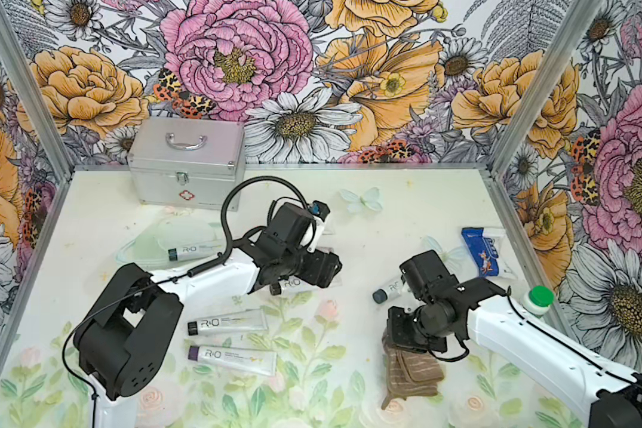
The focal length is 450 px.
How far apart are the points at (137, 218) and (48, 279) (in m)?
0.244
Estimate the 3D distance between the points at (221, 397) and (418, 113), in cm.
81.1
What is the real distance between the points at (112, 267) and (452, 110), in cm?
91.4
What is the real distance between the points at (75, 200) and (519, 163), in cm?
115.5
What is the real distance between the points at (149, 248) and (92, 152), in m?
0.365
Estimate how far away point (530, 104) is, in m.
1.097
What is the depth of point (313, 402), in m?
0.848
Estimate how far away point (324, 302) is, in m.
0.980
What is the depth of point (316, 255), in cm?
82.9
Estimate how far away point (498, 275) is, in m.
0.993
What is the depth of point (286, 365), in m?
0.892
